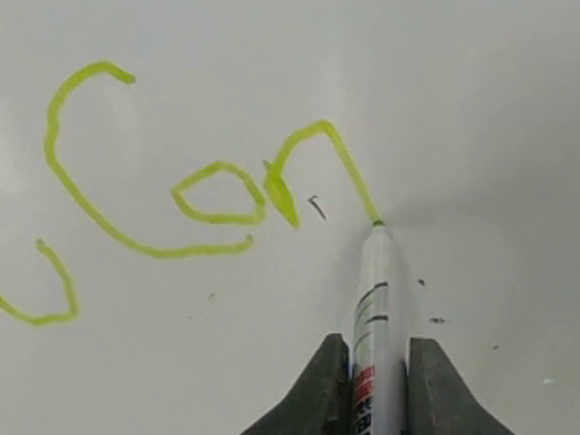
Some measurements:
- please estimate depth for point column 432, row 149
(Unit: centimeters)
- About 19.4 centimeters.
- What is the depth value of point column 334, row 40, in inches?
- About 7.1 inches.
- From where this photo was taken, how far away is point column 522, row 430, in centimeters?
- About 23.8 centimeters.
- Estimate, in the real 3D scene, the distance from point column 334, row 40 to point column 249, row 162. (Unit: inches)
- About 1.4 inches.
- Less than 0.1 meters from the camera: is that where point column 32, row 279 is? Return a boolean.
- False
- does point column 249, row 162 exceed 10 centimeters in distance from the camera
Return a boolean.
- True
